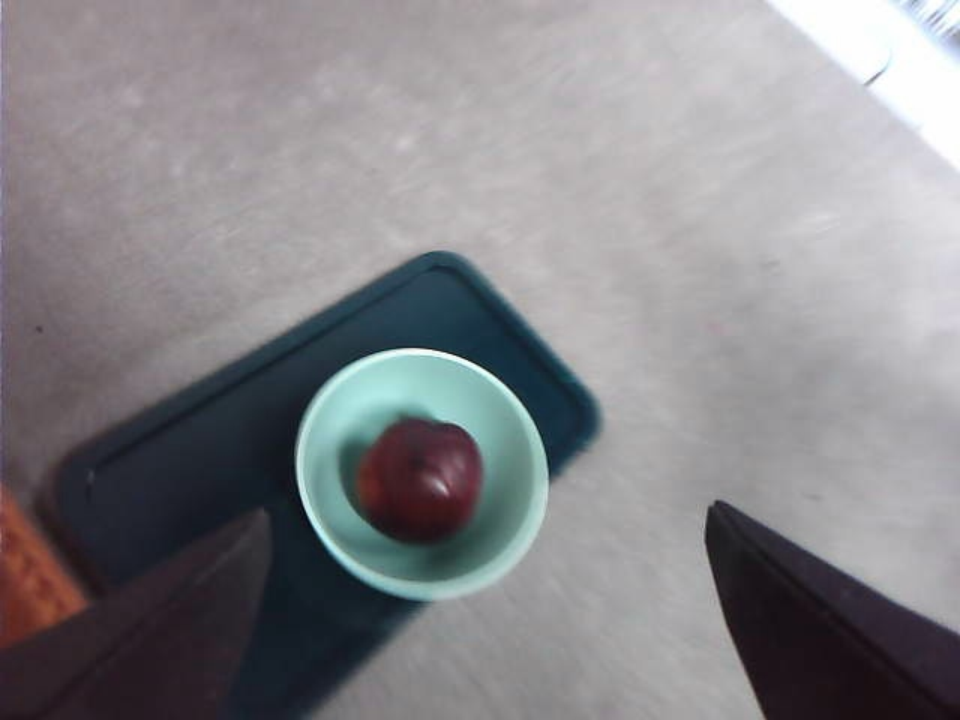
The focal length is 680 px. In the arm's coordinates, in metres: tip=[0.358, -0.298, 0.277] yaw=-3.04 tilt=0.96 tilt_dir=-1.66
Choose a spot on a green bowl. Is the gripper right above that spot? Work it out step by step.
Green bowl: at (387, 386)
Spot straight below the gripper: (358, 697)
Offset right in the image ≈ -0.004 m
Offset up in the image ≈ 0.145 m
Image right, in the arm's axes = (cos(yaw), sin(yaw)) = (cos(-3.04), sin(-3.04)) = (-0.995, -0.101)
Image up, in the arm's axes = (-sin(yaw), cos(yaw)) = (0.101, -0.995)
Move = offset right · image right + offset up · image up = -0.004 · (-0.995, -0.101) + 0.145 · (0.101, -0.995) = (0.019, -0.144) m
New position = tip + move = (0.358, -0.298) + (0.019, -0.144) = (0.377, -0.442) m
Length of the move = √(0.019² + (-0.144)²) = 0.145 m
Lined up (within 0.02 m)? 0.145 ≥ 0.02, so no
